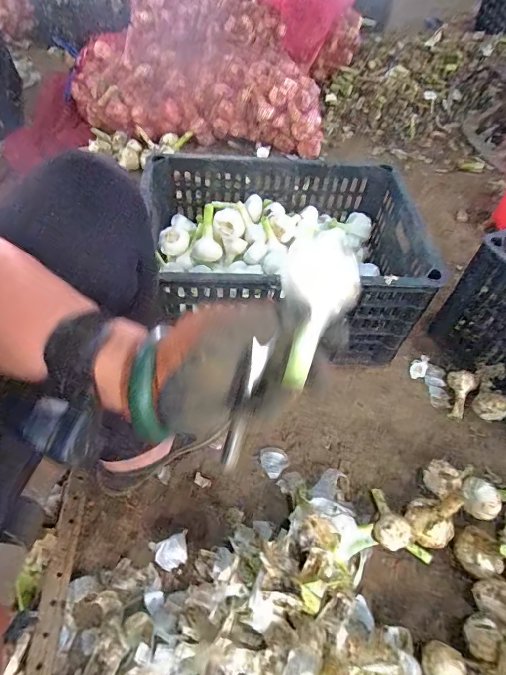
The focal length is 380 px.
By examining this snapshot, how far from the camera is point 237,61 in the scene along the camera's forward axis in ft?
3.298

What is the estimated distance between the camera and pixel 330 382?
2.242 feet

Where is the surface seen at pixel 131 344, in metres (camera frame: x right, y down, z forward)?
(-0.082, 0.005, 0.258)

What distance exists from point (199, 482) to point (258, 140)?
0.908m

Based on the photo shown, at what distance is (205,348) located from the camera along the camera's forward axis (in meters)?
0.222

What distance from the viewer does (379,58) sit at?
1.227m

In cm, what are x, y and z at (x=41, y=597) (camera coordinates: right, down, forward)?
(-25.9, 31.8, 47.2)

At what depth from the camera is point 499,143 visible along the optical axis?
3.621 ft

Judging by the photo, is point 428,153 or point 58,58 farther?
point 58,58

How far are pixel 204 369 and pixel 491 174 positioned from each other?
3.752 ft

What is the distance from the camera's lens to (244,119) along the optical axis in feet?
3.380

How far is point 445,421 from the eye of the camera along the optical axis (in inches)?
25.18

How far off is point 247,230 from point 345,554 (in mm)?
524

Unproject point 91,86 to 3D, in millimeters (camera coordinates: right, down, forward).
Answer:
(-439, -683, 1048)

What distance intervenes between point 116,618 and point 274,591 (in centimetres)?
20.3

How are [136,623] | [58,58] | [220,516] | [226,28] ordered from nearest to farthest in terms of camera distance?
[136,623]
[220,516]
[226,28]
[58,58]

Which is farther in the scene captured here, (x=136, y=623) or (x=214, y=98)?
(x=214, y=98)

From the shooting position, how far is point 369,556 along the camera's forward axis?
1.680ft

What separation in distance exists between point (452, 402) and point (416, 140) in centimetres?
88.8

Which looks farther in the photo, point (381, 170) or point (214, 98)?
point (214, 98)

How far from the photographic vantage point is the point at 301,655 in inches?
16.02

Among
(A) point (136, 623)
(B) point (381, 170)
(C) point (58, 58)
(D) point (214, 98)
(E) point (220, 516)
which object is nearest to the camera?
(A) point (136, 623)

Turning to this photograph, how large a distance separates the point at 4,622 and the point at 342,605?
0.359m
